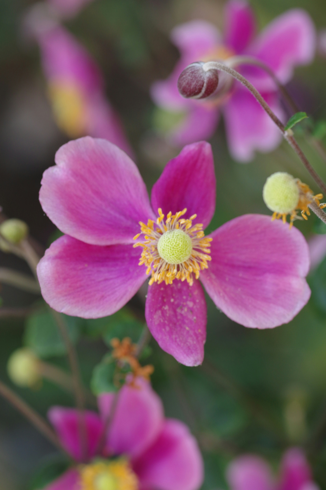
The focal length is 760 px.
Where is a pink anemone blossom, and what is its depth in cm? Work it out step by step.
Location: (168, 248)
Edge pixels: (41, 201), (308, 299)
Size in the image = sqrt((308 - 41)^2 + (299 - 201)^2) = 284 px
True size ≈ 6.7 cm
Depth = focal length * true size / size in the image = 760 * 6.7 / 284 = 17.9 cm
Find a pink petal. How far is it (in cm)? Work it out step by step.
Location: (94, 193)
Edge pixels: (55, 156), (136, 232)
Size in the image = sqrt((136 - 55)^2 + (232 - 156)^2) = 111 px
True size ≈ 2.6 cm
Depth = focal length * true size / size in the image = 760 * 2.6 / 111 = 17.8 cm
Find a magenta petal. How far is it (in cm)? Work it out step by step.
Location: (258, 271)
Edge pixels: (243, 215), (272, 327)
Size in the image = sqrt((272 - 243)^2 + (327 - 215)^2) = 116 px
True size ≈ 2.7 cm
Depth = focal length * true size / size in the image = 760 * 2.7 / 116 = 17.7 cm
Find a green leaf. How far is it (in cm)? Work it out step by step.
Location: (49, 333)
Edge pixels: (24, 336), (79, 329)
Size in the image = sqrt((79 - 24)^2 + (336 - 329)^2) = 55 px
True size ≈ 1.6 cm
Depth = focal length * true size / size in the image = 760 * 1.6 / 55 = 22.1 cm
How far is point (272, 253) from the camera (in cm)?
17.6
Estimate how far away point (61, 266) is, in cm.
17.4
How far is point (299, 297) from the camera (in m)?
0.171
